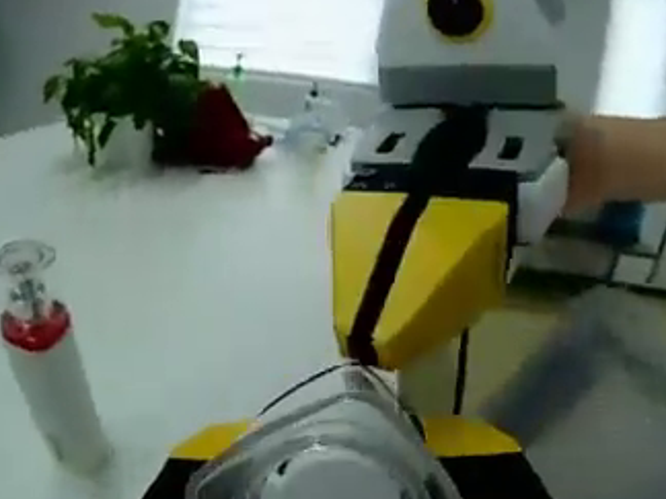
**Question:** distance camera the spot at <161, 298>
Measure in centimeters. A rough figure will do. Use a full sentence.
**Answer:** The distance between the lens and the spot at <161, 298> is 47 centimeters.

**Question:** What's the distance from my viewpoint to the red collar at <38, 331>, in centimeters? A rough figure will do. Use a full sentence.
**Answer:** From the viewpoint of this photo, the red collar at <38, 331> is 20 centimeters away.

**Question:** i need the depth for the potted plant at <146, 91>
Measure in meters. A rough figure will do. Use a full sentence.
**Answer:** From the viewpoint of this photo, the potted plant at <146, 91> is 0.80 meters away.

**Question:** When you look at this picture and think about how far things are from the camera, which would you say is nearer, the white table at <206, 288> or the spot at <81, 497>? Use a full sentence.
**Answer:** Between the white table at <206, 288> and the spot at <81, 497>, the one that comes first in depth is the spot at <81, 497>.

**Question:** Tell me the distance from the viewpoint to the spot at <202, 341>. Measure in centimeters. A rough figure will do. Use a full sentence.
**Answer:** The z-distance from the camera to the spot at <202, 341> is 42 centimeters.

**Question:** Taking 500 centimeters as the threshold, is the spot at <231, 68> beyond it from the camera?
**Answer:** nope

